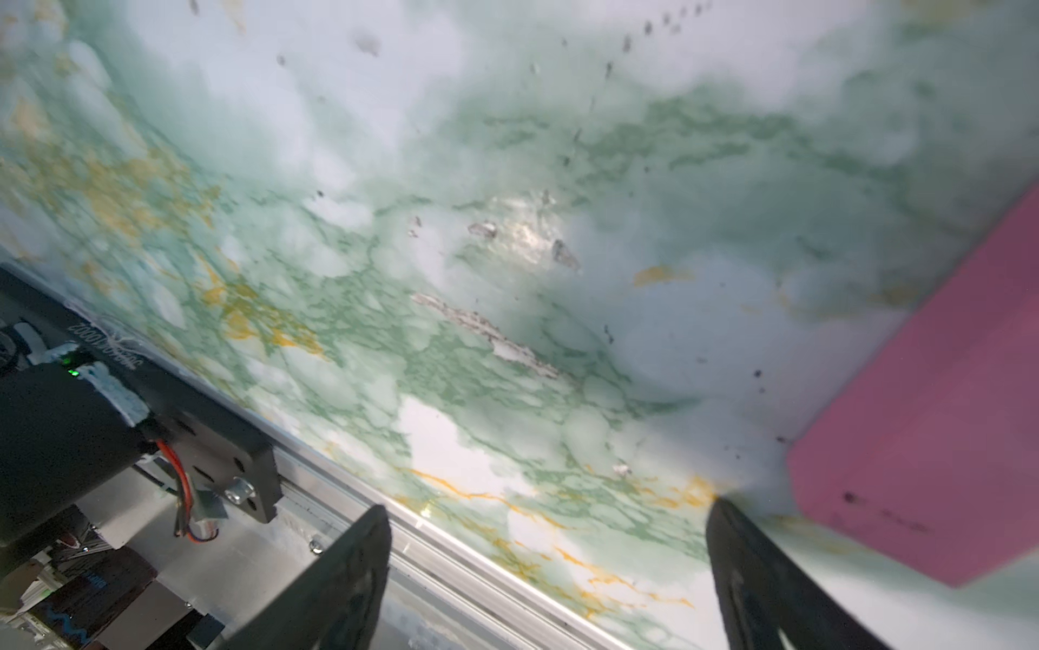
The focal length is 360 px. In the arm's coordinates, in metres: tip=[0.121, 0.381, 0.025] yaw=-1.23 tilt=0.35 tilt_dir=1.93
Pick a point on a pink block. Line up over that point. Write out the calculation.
Pink block: at (914, 463)
Going straight down, the gripper lands at: (562, 469)
Gap right in the picture ≈ 0.064 m
Gap up in the picture ≈ 0.042 m
Picture right, in the arm's axes = (cos(yaw), sin(yaw)) = (cos(-1.23), sin(-1.23)) = (0.334, -0.942)
Picture up, in the arm's axes = (-sin(yaw), cos(yaw)) = (0.942, 0.334)
Move = gap right * picture right + gap up * picture up = 0.064 * (0.334, -0.942) + 0.042 * (0.942, 0.334) = (0.061, -0.046) m
New position = tip + move = (0.121, 0.381) + (0.061, -0.046) = (0.182, 0.335) m
Distance to move = sqrt(0.061^2 + (-0.046)^2) = 0.076 m
Already lined up (within 0.02 m)? 0.076 >= 0.02, so no
